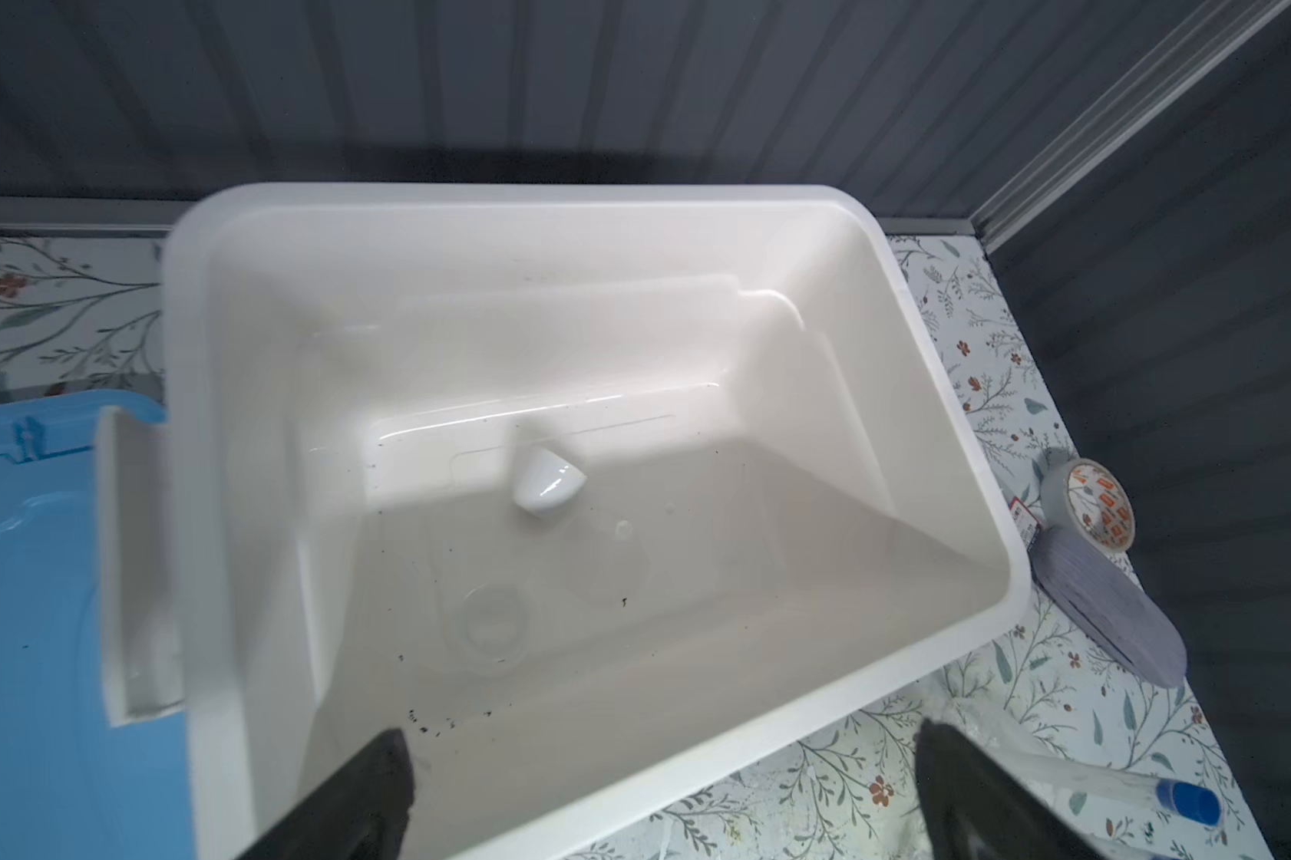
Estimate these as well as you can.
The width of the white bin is 13.0 in.
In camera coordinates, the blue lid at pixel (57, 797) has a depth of 9.5 in.
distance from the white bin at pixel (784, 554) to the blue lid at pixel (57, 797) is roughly 16.5 in
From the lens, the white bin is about 16.0 in away.
